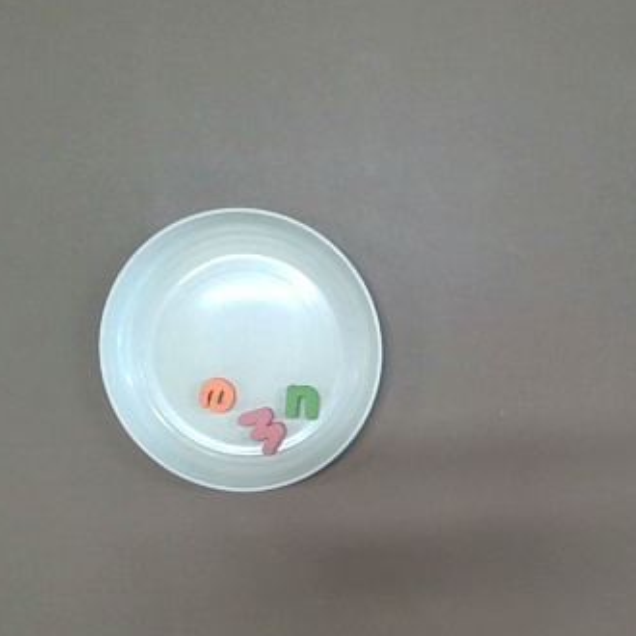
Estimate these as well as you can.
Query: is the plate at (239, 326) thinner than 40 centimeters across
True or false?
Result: true
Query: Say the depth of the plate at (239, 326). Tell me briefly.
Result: The plate at (239, 326) sits 53.8 centimeters from the camera.
